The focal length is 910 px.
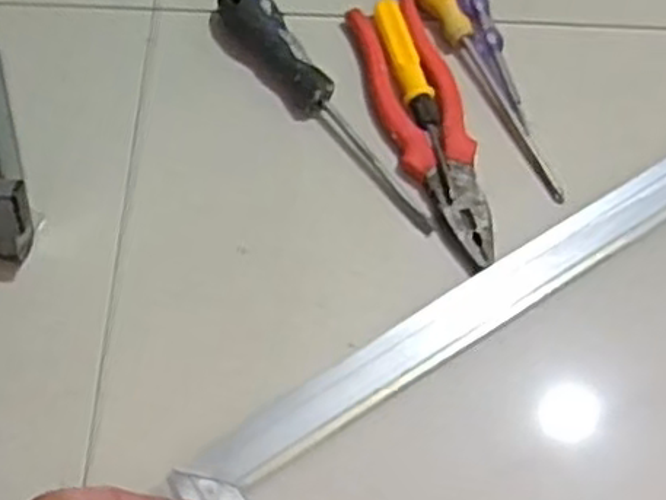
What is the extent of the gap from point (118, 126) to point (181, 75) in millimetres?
55

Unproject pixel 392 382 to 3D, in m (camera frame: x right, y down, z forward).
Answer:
(0.034, 0.076, 0.523)

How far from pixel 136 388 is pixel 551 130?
11.99 inches

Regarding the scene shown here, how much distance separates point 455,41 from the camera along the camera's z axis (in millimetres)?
612

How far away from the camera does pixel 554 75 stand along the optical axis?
599mm

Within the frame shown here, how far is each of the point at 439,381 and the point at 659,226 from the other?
16.6 cm

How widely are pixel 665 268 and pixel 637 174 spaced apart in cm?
6.3

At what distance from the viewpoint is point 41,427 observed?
507 mm

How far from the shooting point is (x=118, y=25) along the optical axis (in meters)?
0.623

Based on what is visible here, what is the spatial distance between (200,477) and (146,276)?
0.436ft

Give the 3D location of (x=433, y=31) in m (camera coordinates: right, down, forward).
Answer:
(0.066, -0.145, 0.621)

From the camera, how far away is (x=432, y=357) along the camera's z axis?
526mm

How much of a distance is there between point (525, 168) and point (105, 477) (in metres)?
0.318

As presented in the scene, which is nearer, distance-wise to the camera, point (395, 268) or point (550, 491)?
point (550, 491)

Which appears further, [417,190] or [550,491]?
[417,190]

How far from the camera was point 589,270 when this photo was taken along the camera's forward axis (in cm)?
54.6

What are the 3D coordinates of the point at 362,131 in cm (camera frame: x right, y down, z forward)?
(1.8, -7.5, 58.6)

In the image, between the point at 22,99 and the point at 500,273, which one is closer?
the point at 500,273

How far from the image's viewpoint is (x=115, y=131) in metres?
0.591

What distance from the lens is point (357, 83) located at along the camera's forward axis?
59.9 centimetres

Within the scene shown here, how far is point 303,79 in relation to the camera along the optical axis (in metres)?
0.579
